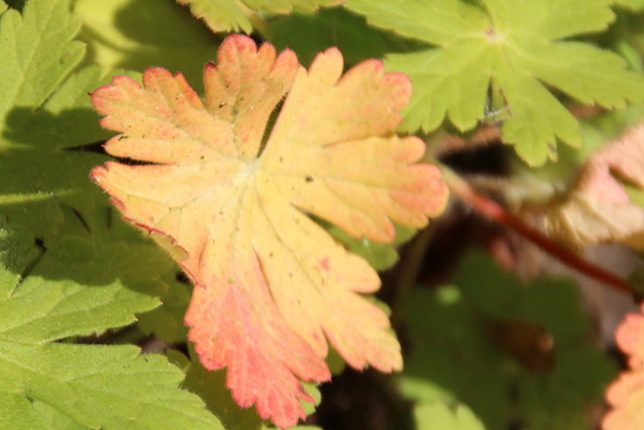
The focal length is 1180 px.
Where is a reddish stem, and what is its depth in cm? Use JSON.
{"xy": [530, 233], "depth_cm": 26.4}
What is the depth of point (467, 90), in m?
0.226
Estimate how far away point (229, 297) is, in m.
0.200
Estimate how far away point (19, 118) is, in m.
0.218
